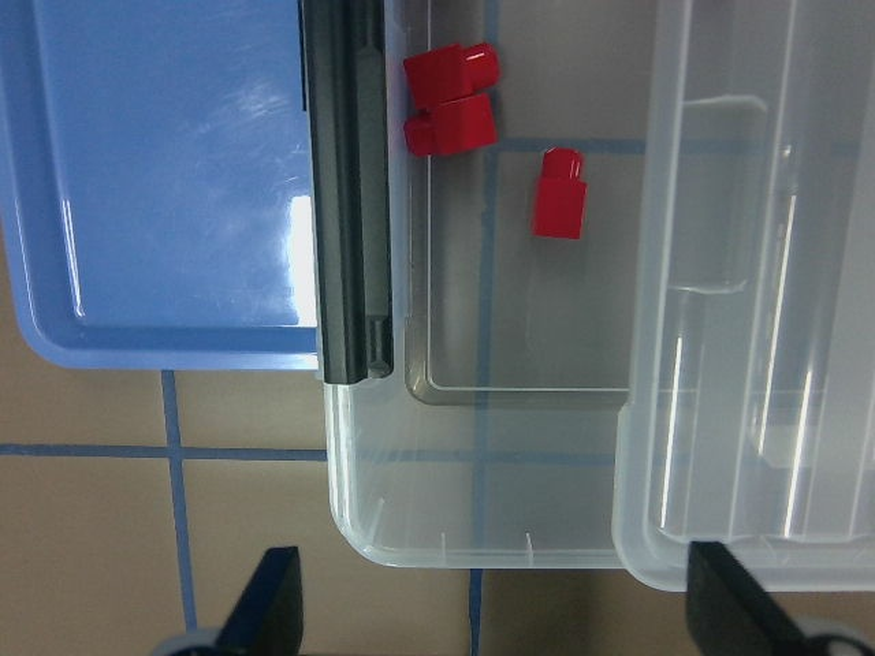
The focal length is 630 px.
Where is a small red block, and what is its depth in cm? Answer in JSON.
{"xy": [561, 198], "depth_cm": 41.2}
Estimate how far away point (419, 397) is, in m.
0.481
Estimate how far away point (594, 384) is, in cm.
48.1
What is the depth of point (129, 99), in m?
0.431
